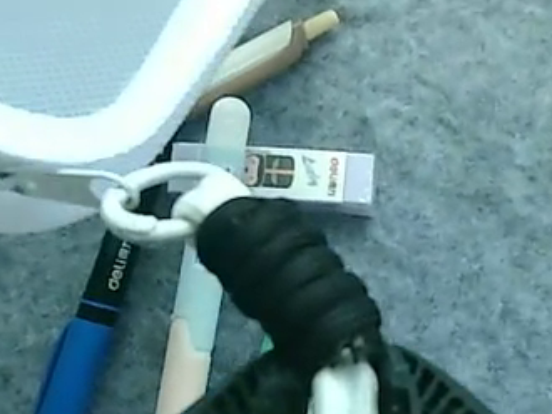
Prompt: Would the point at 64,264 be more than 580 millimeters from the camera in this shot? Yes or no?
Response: No

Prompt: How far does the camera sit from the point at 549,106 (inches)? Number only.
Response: 9.1

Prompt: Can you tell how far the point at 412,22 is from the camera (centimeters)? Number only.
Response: 24.7

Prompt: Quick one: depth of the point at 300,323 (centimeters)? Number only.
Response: 11.4

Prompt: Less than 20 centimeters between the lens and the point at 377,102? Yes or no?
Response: No

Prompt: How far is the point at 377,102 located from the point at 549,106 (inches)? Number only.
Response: 2.2

